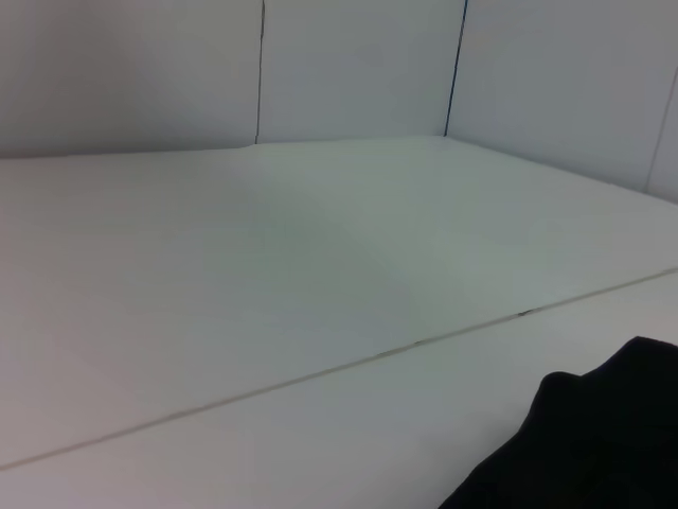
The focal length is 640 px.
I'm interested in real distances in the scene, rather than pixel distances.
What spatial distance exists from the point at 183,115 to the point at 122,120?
8.8cm

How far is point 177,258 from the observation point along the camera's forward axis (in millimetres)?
556

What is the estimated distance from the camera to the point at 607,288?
577mm

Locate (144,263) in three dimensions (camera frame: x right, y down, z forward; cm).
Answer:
(-15.6, 0.4, 54.0)

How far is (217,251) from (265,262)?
47 mm

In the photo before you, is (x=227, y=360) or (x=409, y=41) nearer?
(x=227, y=360)

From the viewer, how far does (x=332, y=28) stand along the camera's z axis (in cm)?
102.1

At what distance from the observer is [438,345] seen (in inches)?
17.76

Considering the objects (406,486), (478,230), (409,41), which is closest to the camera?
(406,486)

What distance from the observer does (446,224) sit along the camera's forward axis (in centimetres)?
71.5

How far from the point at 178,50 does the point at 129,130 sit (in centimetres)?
12.9

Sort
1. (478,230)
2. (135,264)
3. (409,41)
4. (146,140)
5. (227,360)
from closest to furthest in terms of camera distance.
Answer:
(227,360) → (135,264) → (478,230) → (146,140) → (409,41)

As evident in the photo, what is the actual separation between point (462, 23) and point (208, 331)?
924 mm

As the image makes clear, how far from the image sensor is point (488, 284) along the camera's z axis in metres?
0.56

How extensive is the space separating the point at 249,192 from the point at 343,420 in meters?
0.45

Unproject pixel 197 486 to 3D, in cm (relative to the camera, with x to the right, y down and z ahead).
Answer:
(-6.2, 10.6, 30.2)

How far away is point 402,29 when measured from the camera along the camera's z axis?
3.606ft

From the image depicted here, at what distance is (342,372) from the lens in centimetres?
40.6

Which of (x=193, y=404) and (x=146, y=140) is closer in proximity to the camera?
(x=193, y=404)

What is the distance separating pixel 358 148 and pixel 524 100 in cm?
29.7

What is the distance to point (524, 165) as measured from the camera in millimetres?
1043

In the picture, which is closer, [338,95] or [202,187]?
[202,187]

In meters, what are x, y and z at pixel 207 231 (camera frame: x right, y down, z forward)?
(-0.121, -0.026, 0.626)
